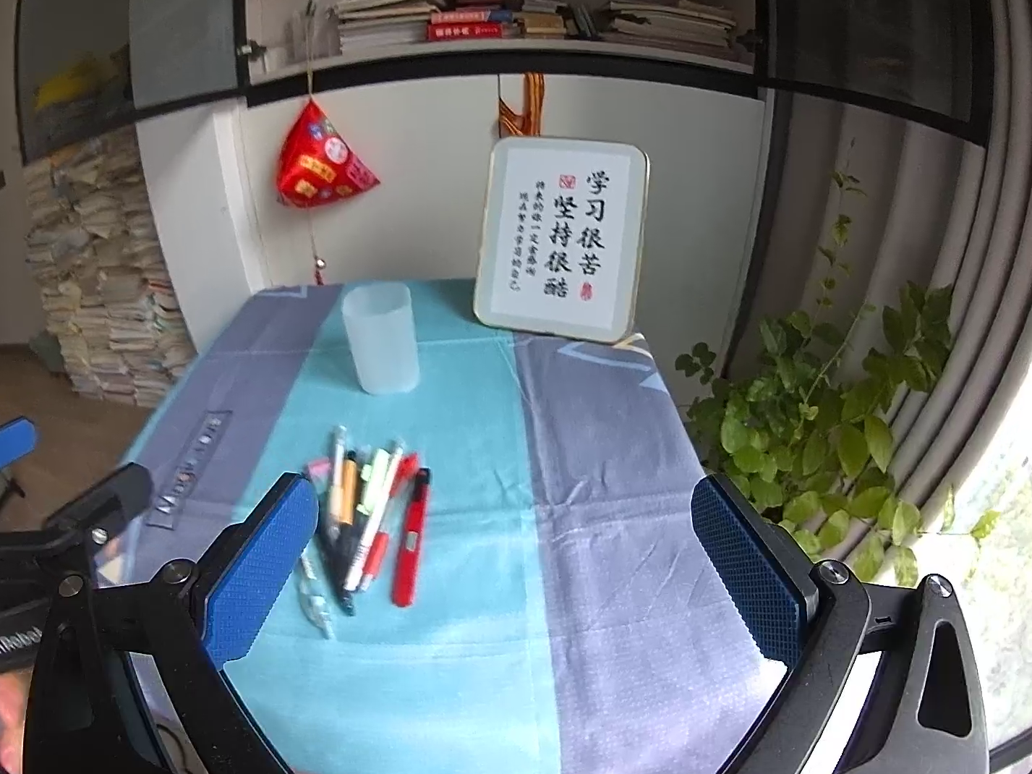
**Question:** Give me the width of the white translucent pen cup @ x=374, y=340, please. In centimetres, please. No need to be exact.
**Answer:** around 7 cm

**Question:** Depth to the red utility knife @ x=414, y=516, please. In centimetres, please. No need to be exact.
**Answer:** around 32 cm

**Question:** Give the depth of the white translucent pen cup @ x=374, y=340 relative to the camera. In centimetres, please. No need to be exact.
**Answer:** around 41 cm

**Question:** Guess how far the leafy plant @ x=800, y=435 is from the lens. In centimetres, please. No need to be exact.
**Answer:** around 51 cm

